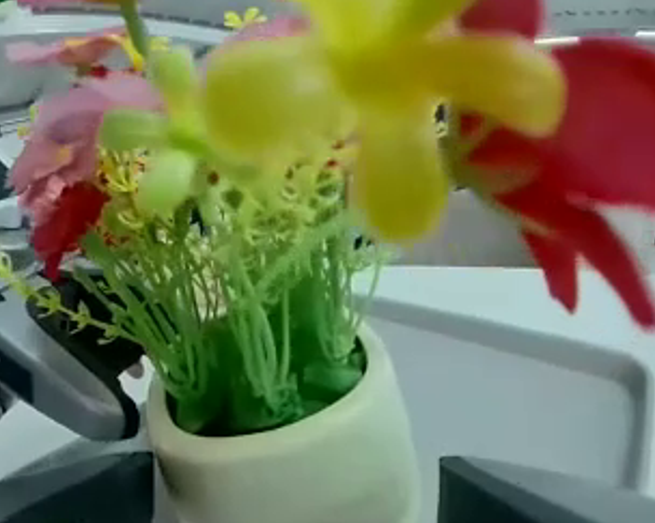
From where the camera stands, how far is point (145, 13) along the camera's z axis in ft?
4.220

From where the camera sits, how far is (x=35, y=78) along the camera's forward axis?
0.733 m

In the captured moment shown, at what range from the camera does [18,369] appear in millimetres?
93

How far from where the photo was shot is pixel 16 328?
0.099 m

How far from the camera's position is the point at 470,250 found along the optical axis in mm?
914

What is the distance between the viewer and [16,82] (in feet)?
2.260

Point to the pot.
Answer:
(289, 491)

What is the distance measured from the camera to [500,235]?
0.847m

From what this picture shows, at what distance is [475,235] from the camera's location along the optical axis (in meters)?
0.905
